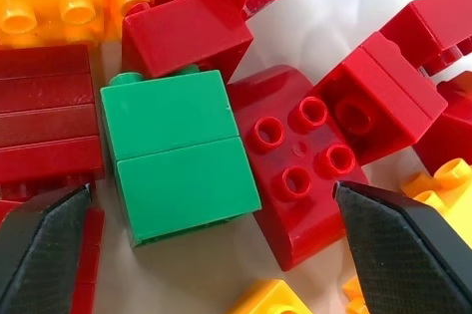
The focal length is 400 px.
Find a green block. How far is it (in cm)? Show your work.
Pixel: (187, 188)
Edges: (125, 204), (250, 168)
Apparent size = sqrt((250 - 125)**2 + (204 - 168)**2) = 130 px
Real size ~ 3.0 cm
Depth = focal length * real size / apparent size = 400 * 3.0 / 130 = 9.2 cm
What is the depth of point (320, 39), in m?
0.14
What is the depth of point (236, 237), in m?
0.12
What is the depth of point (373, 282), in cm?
8.3
